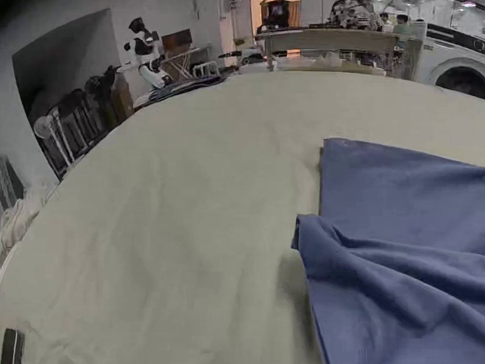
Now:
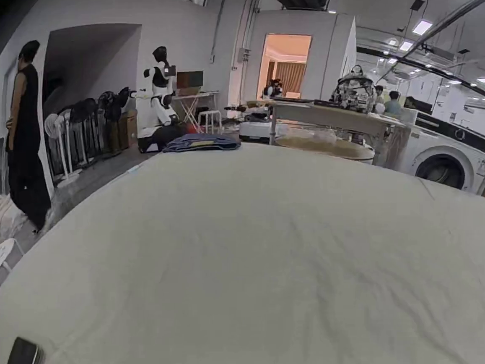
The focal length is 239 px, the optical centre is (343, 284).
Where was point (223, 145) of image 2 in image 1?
[207, 81]
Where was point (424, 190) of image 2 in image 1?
[444, 99]
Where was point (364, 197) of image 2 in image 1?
[369, 101]
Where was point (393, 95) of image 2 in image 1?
[402, 18]
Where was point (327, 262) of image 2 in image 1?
[317, 165]
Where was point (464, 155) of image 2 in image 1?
out of view
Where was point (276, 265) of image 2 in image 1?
[250, 178]
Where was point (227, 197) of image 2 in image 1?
[205, 124]
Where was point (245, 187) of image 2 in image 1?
[227, 111]
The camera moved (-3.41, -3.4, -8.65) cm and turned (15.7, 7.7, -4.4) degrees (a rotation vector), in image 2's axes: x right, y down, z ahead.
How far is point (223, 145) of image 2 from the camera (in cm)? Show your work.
In image 1: (207, 81)
Lens distortion: too large to triangulate
Estimated depth ≈ 66.8 cm
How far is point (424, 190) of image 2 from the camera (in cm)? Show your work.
In image 1: (444, 99)
Lens distortion: too large to triangulate
Estimated depth ≈ 76.5 cm
